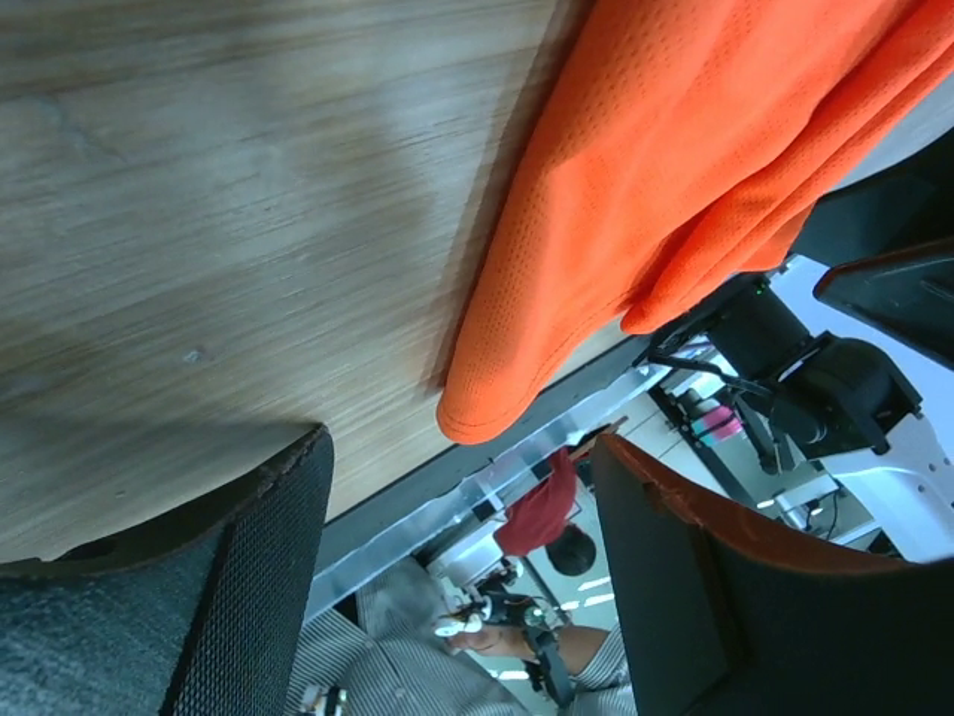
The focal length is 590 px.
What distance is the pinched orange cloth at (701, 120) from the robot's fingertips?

It measures 88 millimeters.

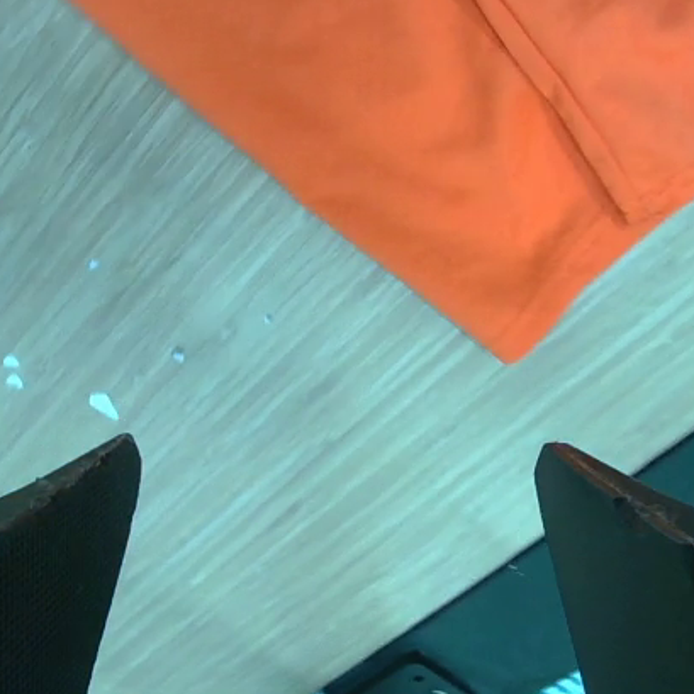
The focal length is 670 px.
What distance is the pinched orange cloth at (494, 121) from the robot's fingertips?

It measures 167 millimeters.

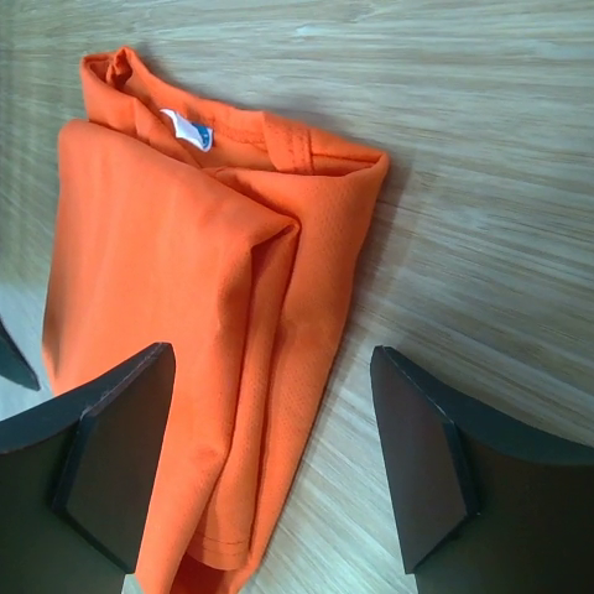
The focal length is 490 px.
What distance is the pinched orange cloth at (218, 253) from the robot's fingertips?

It measures 37 millimeters.

